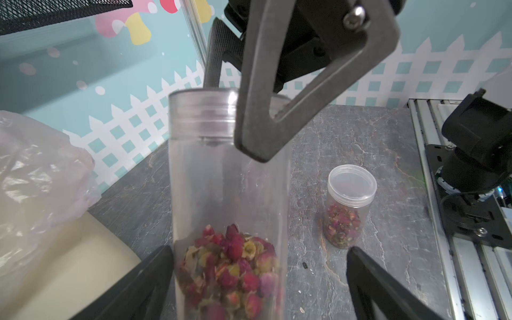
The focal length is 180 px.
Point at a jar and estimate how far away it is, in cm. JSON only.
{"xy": [351, 182], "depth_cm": 22.5}
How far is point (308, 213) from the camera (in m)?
0.332
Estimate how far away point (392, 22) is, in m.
0.070
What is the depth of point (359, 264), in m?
0.083
